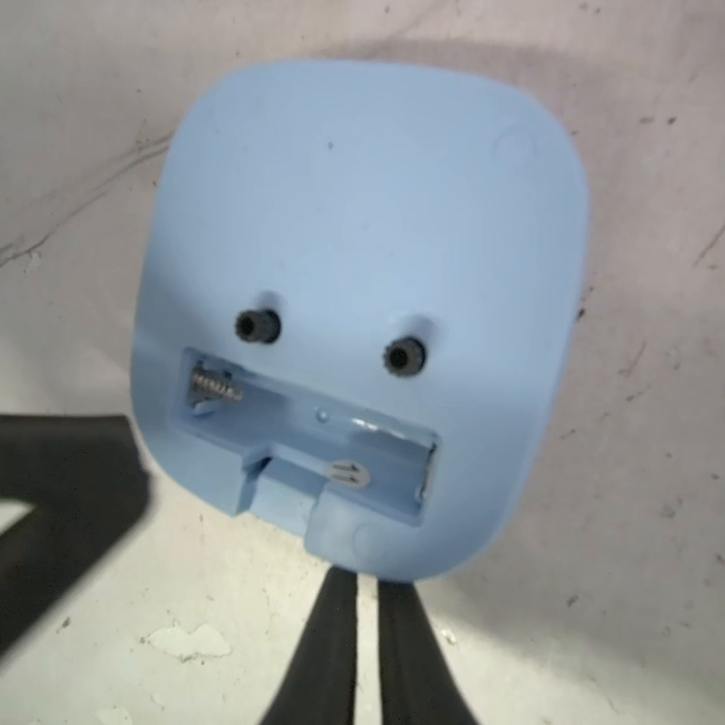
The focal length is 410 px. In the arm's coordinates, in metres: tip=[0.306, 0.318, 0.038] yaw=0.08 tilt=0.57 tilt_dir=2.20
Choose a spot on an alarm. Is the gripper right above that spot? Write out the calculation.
Alarm: pixel (356, 251)
Where the gripper would land: (389, 546)
Offset right in the picture ≈ 0.004 m
Offset up in the picture ≈ 0.068 m
Picture right, in the arm's axes = (cos(yaw), sin(yaw)) = (cos(0.08), sin(0.08)) = (0.997, 0.080)
Picture up, in the arm's axes = (-sin(yaw), cos(yaw)) = (-0.080, 0.997)
Move = offset right · picture right + offset up · picture up = 0.004 · (0.997, 0.080) + 0.068 · (-0.080, 0.997) = (-0.001, 0.068) m
Goal = tip + move = (0.306, 0.318) + (-0.001, 0.068) = (0.305, 0.386) m
Distance to move = √((-0.001)² + 0.068²) = 0.068 m
Lined up (within 0.02 m)? 0.068 ≥ 0.02, so no
